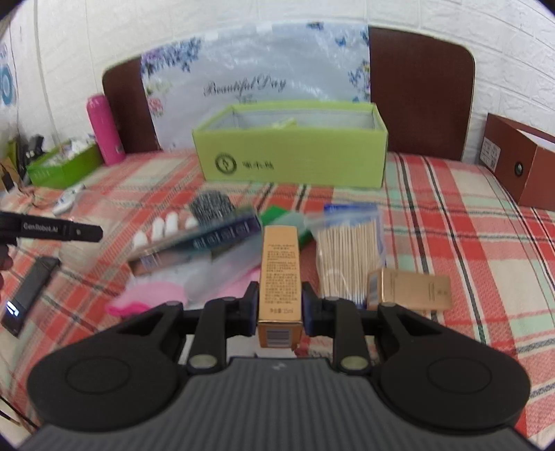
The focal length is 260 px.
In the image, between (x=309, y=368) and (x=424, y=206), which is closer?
(x=309, y=368)

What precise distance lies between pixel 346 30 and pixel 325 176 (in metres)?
0.28

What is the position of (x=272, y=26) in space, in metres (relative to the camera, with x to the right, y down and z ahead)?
(-0.011, -0.362, 0.370)

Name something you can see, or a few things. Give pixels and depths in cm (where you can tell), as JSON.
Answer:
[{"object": "brown box", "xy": [520, 173]}, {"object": "lime-green open box", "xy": [295, 160], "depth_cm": 35.2}, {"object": "slim gold box", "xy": [280, 274]}]

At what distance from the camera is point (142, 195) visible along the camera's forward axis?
1.325ft

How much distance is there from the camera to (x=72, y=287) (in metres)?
0.25

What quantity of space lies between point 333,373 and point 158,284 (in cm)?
24.1

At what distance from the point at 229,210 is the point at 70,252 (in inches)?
10.84

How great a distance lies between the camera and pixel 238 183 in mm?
398

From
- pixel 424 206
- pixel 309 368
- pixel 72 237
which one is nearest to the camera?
pixel 309 368

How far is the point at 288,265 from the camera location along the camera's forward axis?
0.13 metres

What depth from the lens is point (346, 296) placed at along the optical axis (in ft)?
0.65

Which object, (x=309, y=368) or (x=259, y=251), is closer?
(x=309, y=368)

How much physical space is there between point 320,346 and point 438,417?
0.547 feet

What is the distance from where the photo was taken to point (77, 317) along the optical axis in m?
0.21

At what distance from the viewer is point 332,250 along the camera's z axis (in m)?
0.22

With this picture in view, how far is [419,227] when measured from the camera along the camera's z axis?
28.9 cm

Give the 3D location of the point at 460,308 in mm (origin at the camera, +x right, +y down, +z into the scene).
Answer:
(177, 82, 195)
